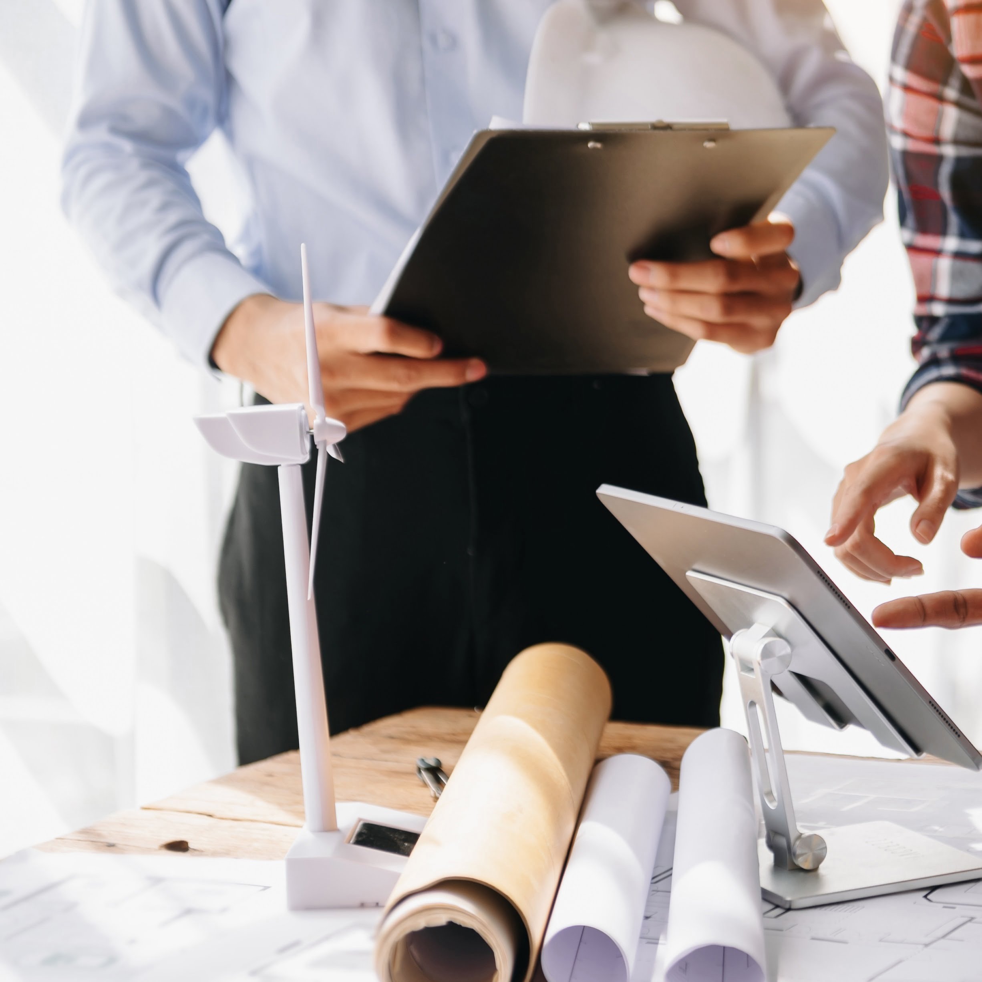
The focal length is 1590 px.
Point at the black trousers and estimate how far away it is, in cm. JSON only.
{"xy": [474, 560], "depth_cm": 133.7}
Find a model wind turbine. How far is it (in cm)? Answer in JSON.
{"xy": [332, 830], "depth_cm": 90.6}
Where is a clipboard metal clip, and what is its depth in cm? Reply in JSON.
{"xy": [653, 126], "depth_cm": 100.6}
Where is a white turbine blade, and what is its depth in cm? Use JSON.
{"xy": [310, 343], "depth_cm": 89.5}
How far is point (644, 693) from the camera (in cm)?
139.3
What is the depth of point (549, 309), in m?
1.182
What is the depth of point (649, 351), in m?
1.256
